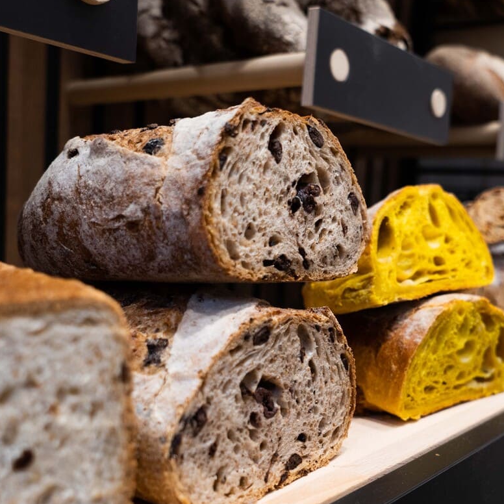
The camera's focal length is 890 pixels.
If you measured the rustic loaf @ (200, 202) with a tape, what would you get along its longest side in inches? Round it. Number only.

8

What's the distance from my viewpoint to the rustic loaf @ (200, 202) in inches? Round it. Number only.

19

